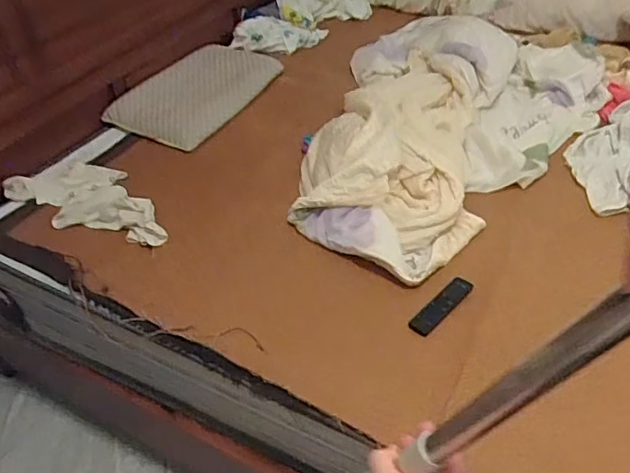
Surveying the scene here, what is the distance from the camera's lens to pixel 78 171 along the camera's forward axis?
124.0cm

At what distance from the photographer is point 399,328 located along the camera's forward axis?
93.5cm

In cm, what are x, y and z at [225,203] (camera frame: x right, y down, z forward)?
(-19.5, -7.1, 121.7)

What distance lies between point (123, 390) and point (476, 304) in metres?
0.69

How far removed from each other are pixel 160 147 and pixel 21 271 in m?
0.43

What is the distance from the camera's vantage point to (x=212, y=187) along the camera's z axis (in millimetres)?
1232

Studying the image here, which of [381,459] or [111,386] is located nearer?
[381,459]

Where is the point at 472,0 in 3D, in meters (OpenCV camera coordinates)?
(0.520, -0.781, 1.846)

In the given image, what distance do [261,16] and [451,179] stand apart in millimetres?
976

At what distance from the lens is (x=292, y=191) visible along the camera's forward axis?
1292mm

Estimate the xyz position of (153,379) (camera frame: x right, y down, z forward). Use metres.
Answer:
(-0.300, 0.265, 1.033)

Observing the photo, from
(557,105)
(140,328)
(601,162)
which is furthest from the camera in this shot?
(557,105)

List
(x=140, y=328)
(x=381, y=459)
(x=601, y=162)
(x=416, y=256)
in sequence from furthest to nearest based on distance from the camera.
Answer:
1. (x=601, y=162)
2. (x=416, y=256)
3. (x=140, y=328)
4. (x=381, y=459)

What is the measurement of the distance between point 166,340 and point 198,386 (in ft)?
0.35

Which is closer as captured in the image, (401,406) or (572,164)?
(401,406)

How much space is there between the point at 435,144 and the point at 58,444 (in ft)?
3.56

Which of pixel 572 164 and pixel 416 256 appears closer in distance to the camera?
pixel 416 256

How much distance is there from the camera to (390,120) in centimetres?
124.0

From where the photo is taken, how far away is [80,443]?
126.7 cm

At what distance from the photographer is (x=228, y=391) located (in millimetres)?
934

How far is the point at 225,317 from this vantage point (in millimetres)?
948

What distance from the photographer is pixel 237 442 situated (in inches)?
39.76

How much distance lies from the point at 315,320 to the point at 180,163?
0.55 m
